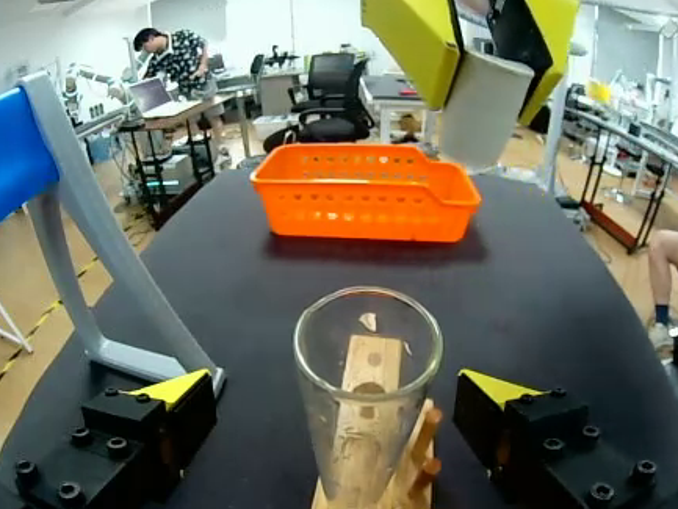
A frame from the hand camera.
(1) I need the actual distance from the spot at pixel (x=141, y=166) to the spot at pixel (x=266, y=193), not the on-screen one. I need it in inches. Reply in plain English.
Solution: About 73.7 in apart.
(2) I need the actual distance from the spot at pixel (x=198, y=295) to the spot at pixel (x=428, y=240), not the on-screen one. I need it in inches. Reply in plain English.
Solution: About 11.7 in apart.
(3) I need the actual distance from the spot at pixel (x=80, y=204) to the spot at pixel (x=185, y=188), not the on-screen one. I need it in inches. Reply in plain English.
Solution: About 96.0 in apart.
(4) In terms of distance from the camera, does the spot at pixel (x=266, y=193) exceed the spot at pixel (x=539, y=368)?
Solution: yes
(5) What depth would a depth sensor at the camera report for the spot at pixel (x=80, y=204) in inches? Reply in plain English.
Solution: It's roughly 5.9 in from the lens.
